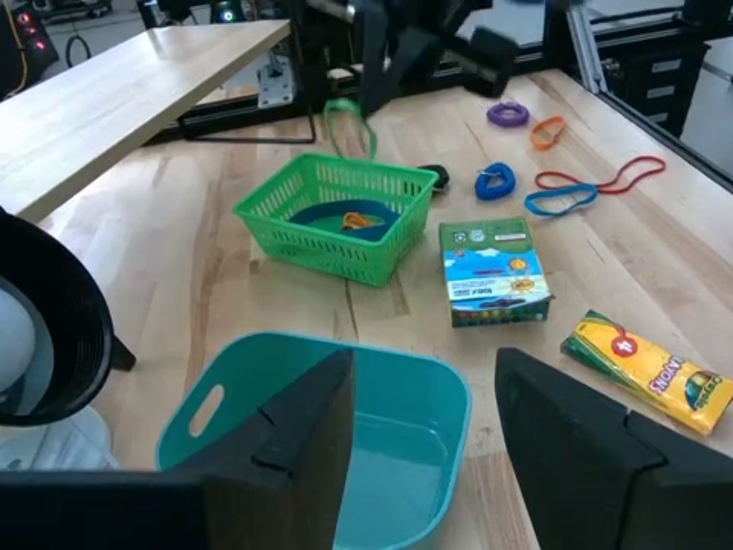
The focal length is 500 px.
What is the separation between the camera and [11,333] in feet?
0.78

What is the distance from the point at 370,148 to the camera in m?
0.61

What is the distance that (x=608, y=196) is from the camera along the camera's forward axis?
18.26 inches

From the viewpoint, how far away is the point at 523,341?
347 millimetres

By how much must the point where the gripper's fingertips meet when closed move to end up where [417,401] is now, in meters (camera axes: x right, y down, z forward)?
(0.017, 0.054, 0.182)

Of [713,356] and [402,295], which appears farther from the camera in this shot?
[402,295]

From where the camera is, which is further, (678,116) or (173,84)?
(678,116)

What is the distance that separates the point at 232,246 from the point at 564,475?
453 millimetres

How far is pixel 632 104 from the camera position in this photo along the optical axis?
76.9 centimetres

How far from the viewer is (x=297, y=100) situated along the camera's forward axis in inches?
28.33

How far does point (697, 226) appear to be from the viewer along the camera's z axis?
411 mm

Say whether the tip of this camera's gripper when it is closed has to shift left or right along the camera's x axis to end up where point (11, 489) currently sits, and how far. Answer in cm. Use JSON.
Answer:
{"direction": "left", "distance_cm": 3.8}

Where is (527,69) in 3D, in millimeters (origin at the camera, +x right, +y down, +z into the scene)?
(240, -305, 727)

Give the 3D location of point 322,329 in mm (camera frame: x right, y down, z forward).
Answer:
(-34, 42, 388)

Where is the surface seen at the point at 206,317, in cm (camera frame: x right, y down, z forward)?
(-13.4, 3.5, 41.9)

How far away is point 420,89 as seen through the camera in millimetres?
723

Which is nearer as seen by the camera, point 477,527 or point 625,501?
point 625,501

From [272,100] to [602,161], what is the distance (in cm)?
45.9

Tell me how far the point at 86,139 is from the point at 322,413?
1.232ft

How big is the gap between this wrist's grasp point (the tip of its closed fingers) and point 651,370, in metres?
0.24

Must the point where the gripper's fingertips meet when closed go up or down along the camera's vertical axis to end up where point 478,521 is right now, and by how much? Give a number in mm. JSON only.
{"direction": "down", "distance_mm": 111}

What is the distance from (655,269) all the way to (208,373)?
337 millimetres

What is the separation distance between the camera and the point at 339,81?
2.392 ft

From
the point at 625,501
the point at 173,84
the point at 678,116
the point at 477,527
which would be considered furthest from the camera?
the point at 678,116

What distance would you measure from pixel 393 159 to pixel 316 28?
227 millimetres

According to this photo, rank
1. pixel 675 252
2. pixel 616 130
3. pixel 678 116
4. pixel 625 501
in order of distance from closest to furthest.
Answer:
pixel 625 501 → pixel 675 252 → pixel 616 130 → pixel 678 116

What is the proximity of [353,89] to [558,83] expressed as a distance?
0.952 feet
